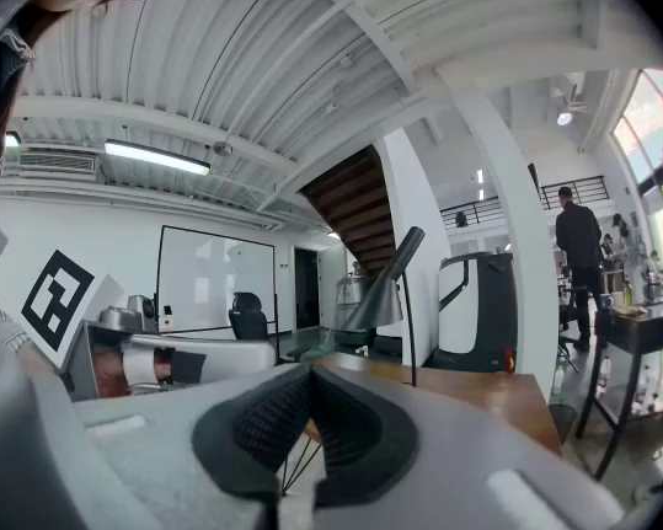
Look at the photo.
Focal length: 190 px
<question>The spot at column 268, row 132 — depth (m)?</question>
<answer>1.798 meters</answer>
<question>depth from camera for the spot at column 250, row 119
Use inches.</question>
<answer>62.8 inches</answer>
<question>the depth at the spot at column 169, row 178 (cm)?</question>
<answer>210.3 centimeters</answer>
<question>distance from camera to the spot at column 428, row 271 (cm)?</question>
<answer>199.0 centimeters</answer>
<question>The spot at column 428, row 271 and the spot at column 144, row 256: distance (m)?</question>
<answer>3.960 meters</answer>
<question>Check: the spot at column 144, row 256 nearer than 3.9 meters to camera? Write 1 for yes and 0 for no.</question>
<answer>1</answer>
